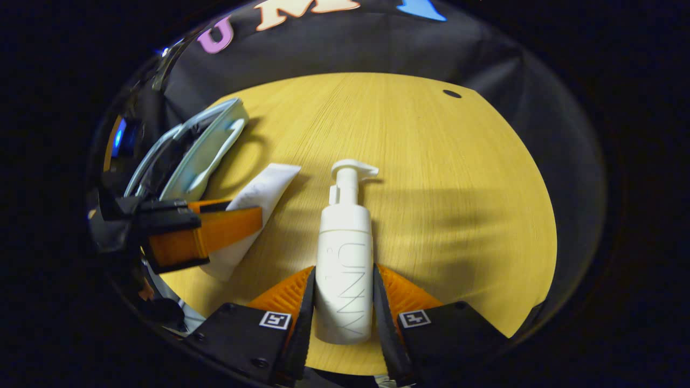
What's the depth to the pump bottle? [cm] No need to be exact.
Looks like 12 cm.
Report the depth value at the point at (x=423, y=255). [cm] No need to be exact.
Roughly 16 cm.
